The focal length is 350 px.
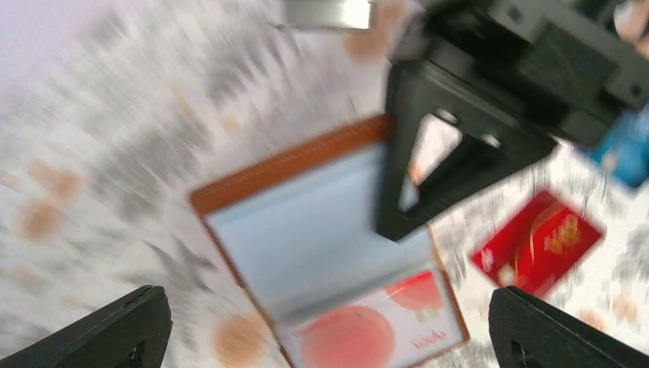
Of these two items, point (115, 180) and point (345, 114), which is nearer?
point (345, 114)

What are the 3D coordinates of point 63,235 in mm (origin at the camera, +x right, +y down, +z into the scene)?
(-249, 49, 325)

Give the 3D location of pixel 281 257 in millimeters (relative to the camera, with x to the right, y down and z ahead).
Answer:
(-21, 35, 166)

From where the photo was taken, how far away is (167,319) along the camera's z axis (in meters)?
0.096

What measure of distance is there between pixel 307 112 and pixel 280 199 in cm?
17.7

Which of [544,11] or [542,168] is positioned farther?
[542,168]

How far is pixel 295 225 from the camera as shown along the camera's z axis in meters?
0.162

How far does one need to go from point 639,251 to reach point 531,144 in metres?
0.191

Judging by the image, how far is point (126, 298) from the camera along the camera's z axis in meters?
0.081

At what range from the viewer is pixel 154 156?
33.4 cm

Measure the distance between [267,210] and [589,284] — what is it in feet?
0.771

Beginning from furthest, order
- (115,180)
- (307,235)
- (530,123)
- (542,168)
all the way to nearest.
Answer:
(115,180)
(542,168)
(307,235)
(530,123)

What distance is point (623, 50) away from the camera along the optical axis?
0.316 ft

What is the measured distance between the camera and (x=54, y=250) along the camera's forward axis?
32.2 cm

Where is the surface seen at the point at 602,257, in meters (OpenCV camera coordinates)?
(0.198, 0.052, 0.243)

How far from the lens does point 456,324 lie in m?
0.185

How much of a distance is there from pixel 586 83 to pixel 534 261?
7.38 inches

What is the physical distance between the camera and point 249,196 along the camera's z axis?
158mm

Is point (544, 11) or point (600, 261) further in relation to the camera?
point (600, 261)

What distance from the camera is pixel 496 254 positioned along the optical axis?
0.838ft

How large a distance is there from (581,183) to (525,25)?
22.3cm

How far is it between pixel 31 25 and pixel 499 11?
459 millimetres

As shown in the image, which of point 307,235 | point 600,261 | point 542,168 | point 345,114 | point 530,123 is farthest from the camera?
point 345,114
